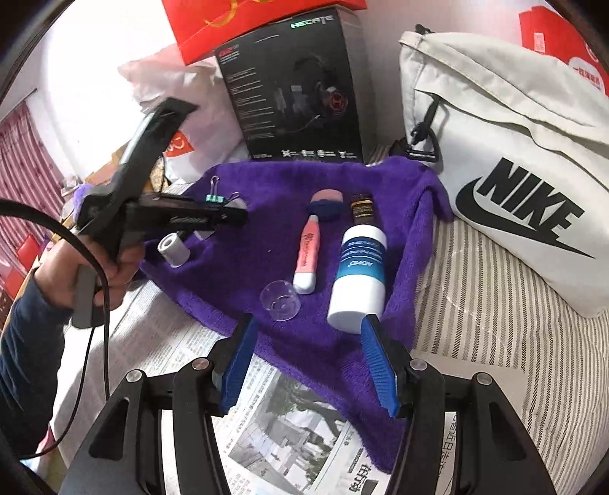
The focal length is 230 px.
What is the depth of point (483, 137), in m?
0.13
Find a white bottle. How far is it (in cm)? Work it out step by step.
Location: (360, 274)
Endpoints: (340, 260), (385, 269)
Apparent span = √((385 − 340)² + (269 − 260)²) = 46 px
Physical span ≈ 3.2 cm
Distance from the camera = focal length × physical span ÷ apparent span = 230 × 3.2 ÷ 46 = 16.0 cm
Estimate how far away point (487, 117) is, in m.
0.12
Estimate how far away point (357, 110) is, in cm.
25.4
